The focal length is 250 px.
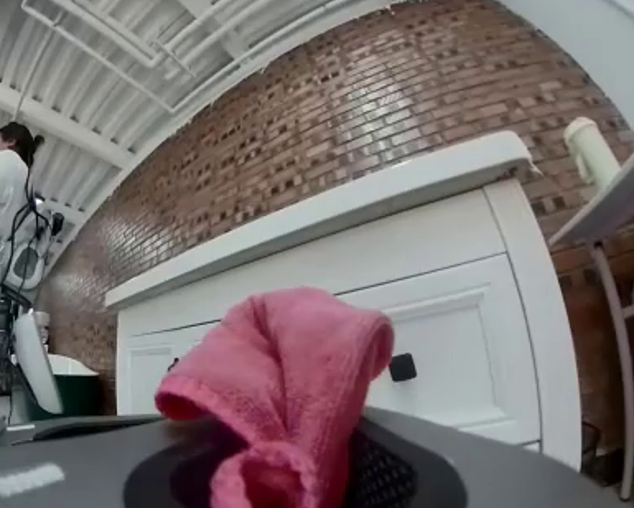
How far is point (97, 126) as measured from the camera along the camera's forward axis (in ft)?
7.038

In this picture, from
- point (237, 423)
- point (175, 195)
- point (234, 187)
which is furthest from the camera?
point (175, 195)

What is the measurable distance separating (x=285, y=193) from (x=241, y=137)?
0.677 meters

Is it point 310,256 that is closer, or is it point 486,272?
point 486,272

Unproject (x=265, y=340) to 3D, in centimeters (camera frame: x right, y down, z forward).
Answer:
(-2.1, 3.6, 9.9)

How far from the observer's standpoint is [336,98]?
4.070 feet

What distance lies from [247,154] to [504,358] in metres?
1.511

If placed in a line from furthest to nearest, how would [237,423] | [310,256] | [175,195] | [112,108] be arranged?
[112,108], [175,195], [310,256], [237,423]

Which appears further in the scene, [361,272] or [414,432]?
[361,272]

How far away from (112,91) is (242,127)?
1.844m

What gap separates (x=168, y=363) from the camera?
1.490ft

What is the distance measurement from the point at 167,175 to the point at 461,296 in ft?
7.457

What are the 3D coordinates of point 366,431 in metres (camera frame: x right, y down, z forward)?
(0.018, 0.060, 0.073)

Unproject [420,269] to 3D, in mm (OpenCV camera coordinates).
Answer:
(131, 19, 303)

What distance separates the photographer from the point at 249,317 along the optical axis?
10.5 centimetres

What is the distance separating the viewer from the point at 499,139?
26.7 centimetres

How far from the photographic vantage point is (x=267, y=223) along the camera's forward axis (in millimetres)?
387

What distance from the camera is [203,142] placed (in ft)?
5.723

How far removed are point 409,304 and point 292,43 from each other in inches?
86.99

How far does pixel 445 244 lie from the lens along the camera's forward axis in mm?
299

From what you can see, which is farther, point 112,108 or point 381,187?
point 112,108

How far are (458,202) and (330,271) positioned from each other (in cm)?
20.0

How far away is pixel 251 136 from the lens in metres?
1.465
